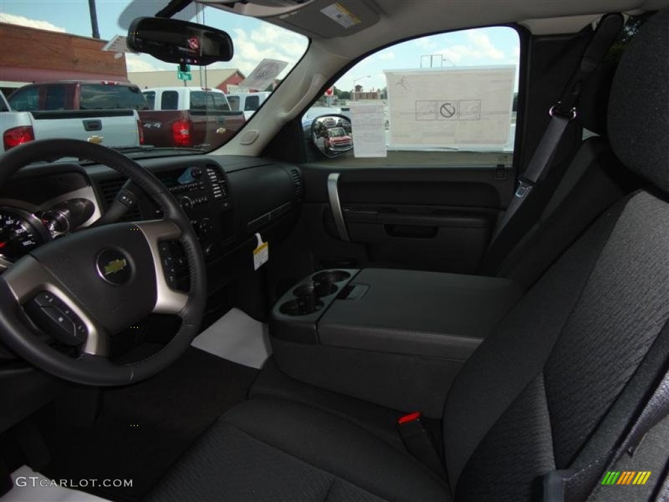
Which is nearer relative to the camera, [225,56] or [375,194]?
[225,56]

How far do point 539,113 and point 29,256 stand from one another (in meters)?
1.86

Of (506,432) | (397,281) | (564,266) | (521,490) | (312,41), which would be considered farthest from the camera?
(312,41)

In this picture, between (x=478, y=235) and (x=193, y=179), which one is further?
(x=478, y=235)

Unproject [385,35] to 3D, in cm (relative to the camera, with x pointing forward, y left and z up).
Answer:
(197, -21, 88)

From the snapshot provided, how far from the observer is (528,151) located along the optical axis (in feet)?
6.66

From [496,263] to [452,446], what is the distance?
105cm

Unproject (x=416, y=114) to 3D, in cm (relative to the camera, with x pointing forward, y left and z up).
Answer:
(215, -37, 61)

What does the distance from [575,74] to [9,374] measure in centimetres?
194

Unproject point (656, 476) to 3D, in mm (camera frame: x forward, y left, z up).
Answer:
(513, -344, -240)

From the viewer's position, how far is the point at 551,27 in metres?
1.80

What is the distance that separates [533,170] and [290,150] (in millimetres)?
1246

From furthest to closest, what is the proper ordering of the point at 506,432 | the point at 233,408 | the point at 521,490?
the point at 233,408 > the point at 506,432 > the point at 521,490

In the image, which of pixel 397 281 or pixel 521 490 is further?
pixel 397 281

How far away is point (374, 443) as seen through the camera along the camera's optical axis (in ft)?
3.48

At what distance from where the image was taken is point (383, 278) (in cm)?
165

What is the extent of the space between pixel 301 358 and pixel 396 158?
1.28 metres

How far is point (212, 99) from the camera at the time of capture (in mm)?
2211

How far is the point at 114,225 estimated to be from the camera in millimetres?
1057

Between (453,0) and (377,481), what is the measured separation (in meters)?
1.57

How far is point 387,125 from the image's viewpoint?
7.28 ft

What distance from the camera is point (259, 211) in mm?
2070

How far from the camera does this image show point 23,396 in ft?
3.73
